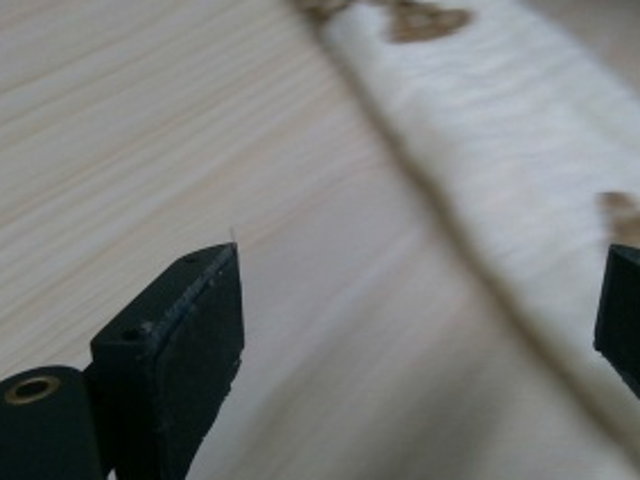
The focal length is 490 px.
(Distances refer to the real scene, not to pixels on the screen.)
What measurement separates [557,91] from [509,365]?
11.4cm

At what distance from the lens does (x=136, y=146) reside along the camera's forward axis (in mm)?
171

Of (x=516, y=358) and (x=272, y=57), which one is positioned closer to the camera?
(x=516, y=358)

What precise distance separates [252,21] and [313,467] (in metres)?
0.171

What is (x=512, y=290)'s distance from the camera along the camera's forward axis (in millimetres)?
138

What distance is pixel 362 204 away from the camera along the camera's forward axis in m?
0.155

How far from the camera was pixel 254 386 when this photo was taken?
0.418ft

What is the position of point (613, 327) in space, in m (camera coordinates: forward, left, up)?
(0.083, -0.053, -0.016)

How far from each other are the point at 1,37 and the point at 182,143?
0.306ft

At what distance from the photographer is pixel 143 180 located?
0.164 m

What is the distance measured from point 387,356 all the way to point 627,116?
0.432ft

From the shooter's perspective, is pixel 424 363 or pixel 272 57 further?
pixel 272 57

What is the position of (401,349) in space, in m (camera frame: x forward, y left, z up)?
(0.130, -0.022, -0.029)

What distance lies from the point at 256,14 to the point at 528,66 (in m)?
0.113

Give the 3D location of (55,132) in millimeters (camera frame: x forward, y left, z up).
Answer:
(176, 88, 36)

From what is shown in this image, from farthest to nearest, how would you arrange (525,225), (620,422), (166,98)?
1. (166,98)
2. (525,225)
3. (620,422)

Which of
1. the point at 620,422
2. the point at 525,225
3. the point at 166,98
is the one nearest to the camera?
the point at 620,422

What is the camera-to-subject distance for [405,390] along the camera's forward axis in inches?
4.91

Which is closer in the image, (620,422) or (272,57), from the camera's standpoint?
(620,422)

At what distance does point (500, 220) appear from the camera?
0.150 metres

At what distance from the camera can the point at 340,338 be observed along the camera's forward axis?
0.133 meters

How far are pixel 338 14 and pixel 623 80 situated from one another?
11.9 centimetres

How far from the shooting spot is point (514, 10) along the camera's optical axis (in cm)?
20.8
